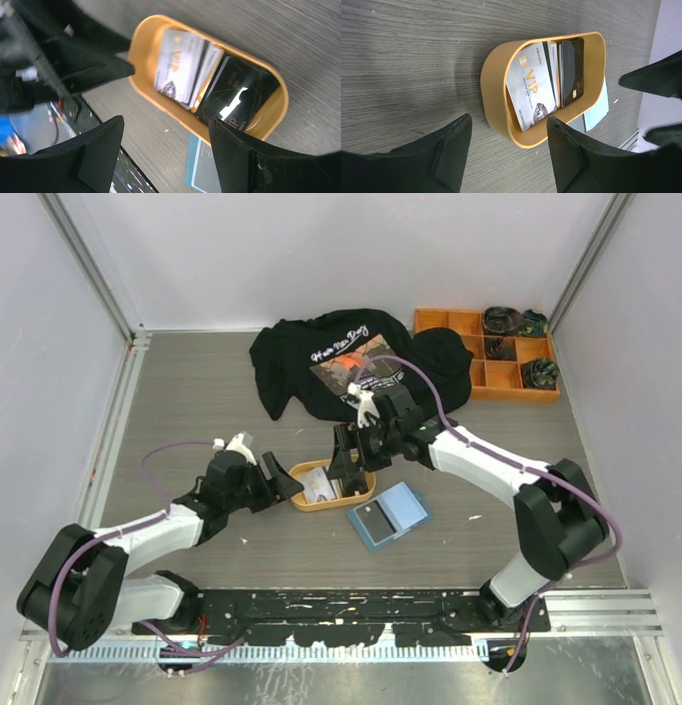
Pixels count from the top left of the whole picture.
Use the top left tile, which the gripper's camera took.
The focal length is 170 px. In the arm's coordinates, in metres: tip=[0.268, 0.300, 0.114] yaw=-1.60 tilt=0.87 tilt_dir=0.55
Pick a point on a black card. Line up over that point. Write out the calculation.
Black card: pixel (237, 96)
Going straight down, the gripper lands at: (200, 103)
Gap right in the image ≈ 0.043 m
Gap up in the image ≈ 0.012 m
Image right, in the arm's axes = (cos(yaw), sin(yaw)) = (cos(-1.60), sin(-1.60)) = (-0.029, -1.000)
Image up, in the arm's axes = (-sin(yaw), cos(yaw)) = (1.000, -0.029)
Move = gap right × image right + gap up × image up = 0.043 × (-0.029, -1.000) + 0.012 × (1.000, -0.029) = (0.011, -0.043) m
Target = tip + move = (0.268, 0.300) + (0.011, -0.043) = (0.279, 0.257) m
Length of the move = √(0.011² + (-0.043)²) = 0.044 m
Lined up already (within 0.02 m)? 0.044 ≥ 0.02, so no
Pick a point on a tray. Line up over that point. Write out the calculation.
Tray: pixel (141, 48)
Going straight down, the gripper lands at: (200, 103)
Gap right in the image ≈ -0.085 m
Gap up in the image ≈ 0.070 m
Image right, in the arm's axes = (cos(yaw), sin(yaw)) = (cos(-1.60), sin(-1.60)) = (-0.029, -1.000)
Image up, in the arm's axes = (-sin(yaw), cos(yaw)) = (1.000, -0.029)
Move = gap right × image right + gap up × image up = -0.085 × (-0.029, -1.000) + 0.070 × (1.000, -0.029) = (0.072, 0.083) m
Target = tip + move = (0.268, 0.300) + (0.072, 0.083) = (0.340, 0.383) m
Length of the move = √(0.072² + 0.083²) = 0.110 m
Lined up already (within 0.02 m)? 0.110 ≥ 0.02, so no
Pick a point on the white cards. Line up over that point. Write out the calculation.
White cards: pixel (179, 68)
Going straight down, the gripper lands at: (200, 103)
Gap right in the image ≈ -0.029 m
Gap up in the image ≈ 0.042 m
Image right, in the arm's axes = (cos(yaw), sin(yaw)) = (cos(-1.60), sin(-1.60)) = (-0.029, -1.000)
Image up, in the arm's axes = (-sin(yaw), cos(yaw)) = (1.000, -0.029)
Move = gap right × image right + gap up × image up = -0.029 × (-0.029, -1.000) + 0.042 × (1.000, -0.029) = (0.043, 0.028) m
Target = tip + move = (0.268, 0.300) + (0.043, 0.028) = (0.311, 0.328) m
Length of the move = √(0.043² + 0.028²) = 0.051 m
Lined up already (within 0.02 m)? 0.051 ≥ 0.02, so no
